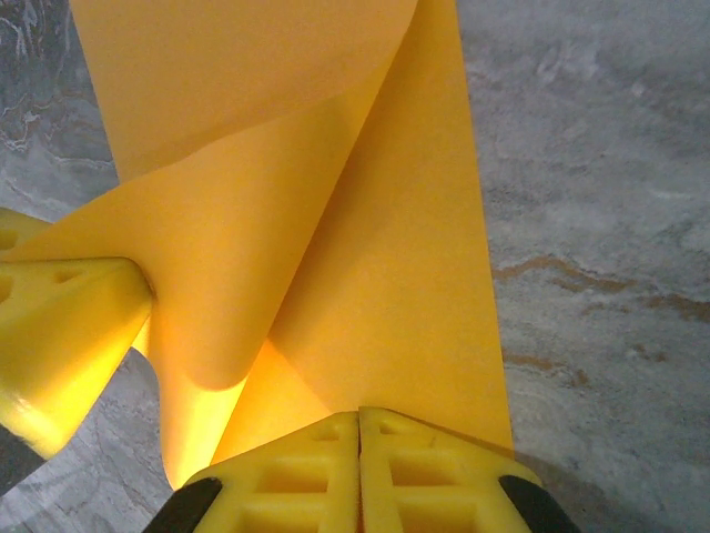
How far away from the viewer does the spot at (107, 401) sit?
approximately 16.6 cm
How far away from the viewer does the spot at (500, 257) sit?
approximately 7.0 cm
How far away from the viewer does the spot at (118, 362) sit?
approximately 9.9 cm
